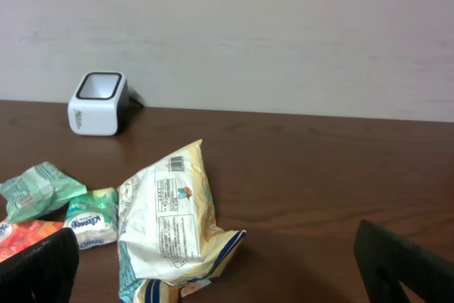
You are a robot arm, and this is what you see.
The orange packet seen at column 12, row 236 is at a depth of 266 mm.
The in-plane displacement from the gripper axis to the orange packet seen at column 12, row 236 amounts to 196 mm to the left and 117 mm down.
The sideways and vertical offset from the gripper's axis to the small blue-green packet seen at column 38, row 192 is 192 mm to the left and 96 mm down.
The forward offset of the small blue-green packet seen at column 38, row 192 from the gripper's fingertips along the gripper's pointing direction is 181 mm.
